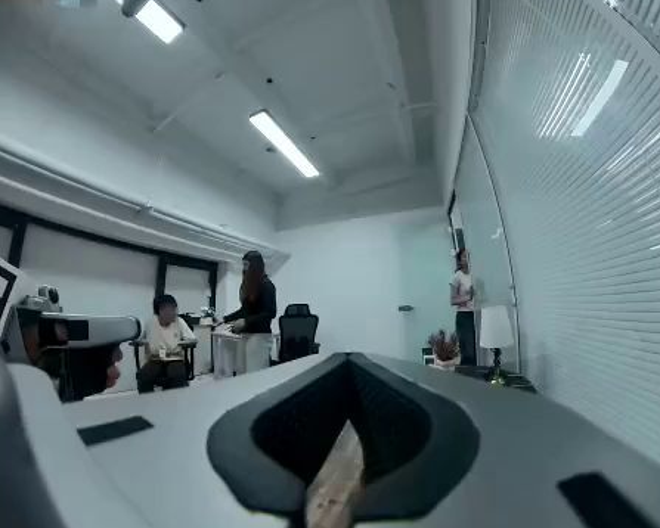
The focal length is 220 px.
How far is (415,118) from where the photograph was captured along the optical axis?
2.663 meters

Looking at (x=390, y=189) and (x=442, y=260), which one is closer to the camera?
(x=442, y=260)

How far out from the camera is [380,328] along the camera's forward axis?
128.34 inches

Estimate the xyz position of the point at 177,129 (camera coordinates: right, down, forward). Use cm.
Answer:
(-214.6, -181.1, 247.3)

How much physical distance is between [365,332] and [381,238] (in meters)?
1.501

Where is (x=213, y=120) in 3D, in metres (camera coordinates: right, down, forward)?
(-1.584, -1.866, 2.458)

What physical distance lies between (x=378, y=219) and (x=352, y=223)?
0.464 meters

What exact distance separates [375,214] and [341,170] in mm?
1068

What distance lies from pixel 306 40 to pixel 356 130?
1.465 meters

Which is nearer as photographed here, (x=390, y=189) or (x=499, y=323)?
(x=499, y=323)

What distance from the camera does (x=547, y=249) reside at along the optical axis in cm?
65.3

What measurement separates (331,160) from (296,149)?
4.169ft

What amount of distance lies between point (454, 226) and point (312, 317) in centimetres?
239.5

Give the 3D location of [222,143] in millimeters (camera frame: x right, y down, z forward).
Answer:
(-1639, -1758, 2910)

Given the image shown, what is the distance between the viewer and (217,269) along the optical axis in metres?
3.462

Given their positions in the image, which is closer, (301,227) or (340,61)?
(340,61)

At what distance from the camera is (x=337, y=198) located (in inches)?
155.02

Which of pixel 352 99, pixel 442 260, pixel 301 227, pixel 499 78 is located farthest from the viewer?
pixel 301 227

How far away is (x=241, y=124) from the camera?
8.528 feet

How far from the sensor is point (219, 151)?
10.063 ft

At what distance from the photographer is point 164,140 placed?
7.677 ft

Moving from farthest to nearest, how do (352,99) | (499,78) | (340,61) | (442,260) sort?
(442,260) → (352,99) → (340,61) → (499,78)

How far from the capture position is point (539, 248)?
70.7 centimetres
